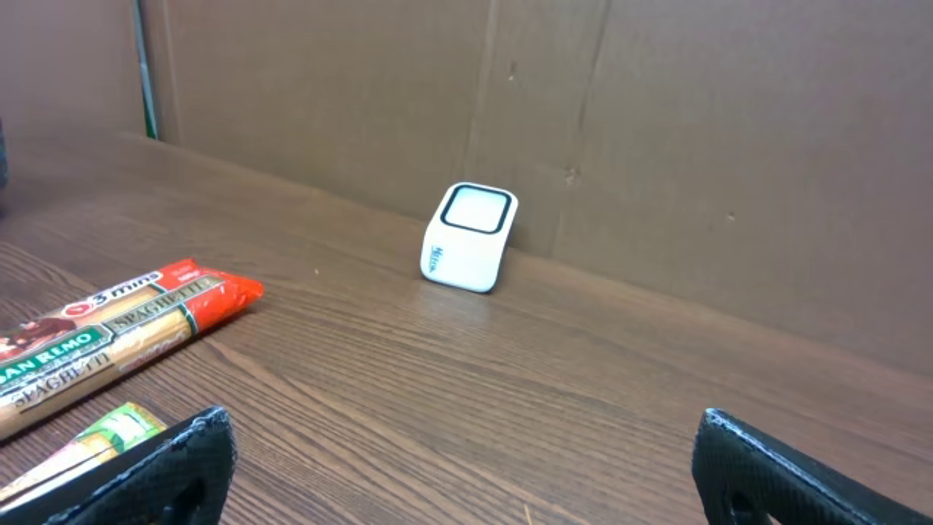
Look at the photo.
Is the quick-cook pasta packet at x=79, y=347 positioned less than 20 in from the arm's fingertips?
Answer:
Yes.
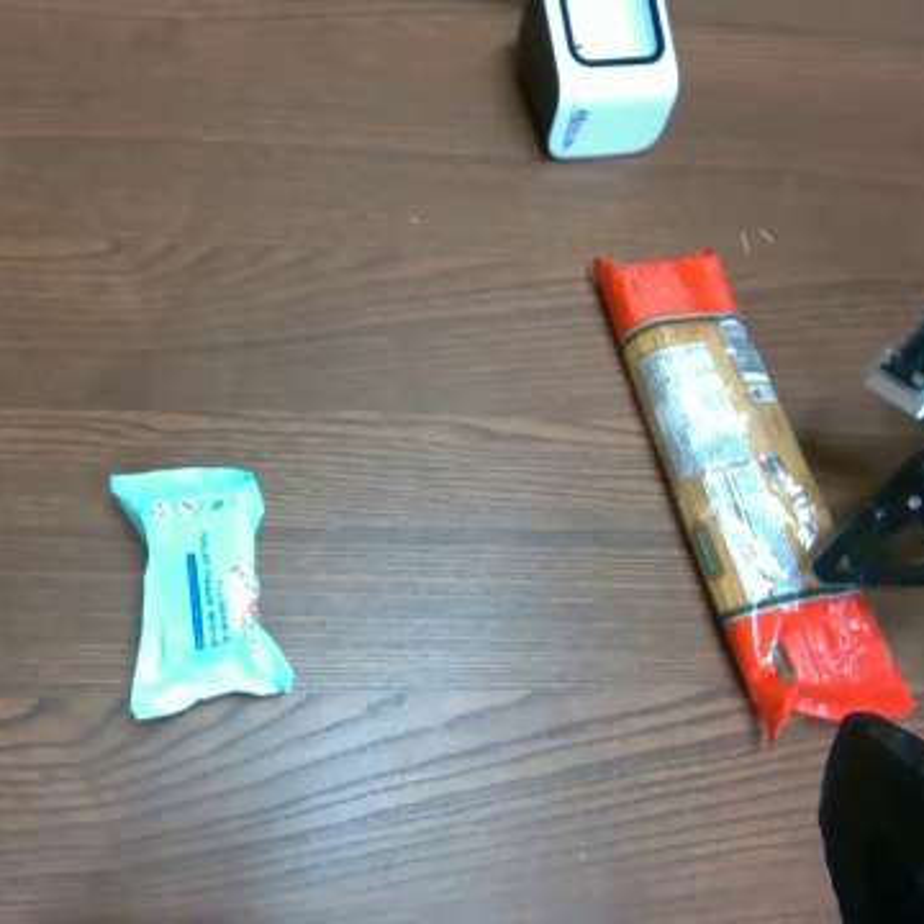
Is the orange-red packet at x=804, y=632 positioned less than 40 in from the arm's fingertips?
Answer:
Yes.
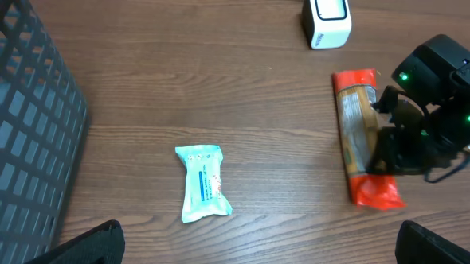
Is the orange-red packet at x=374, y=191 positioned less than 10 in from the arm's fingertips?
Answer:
No.
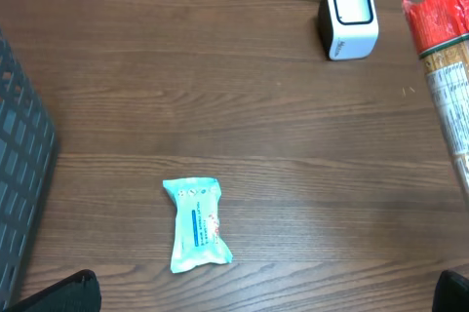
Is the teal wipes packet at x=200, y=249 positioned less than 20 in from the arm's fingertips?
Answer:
Yes.
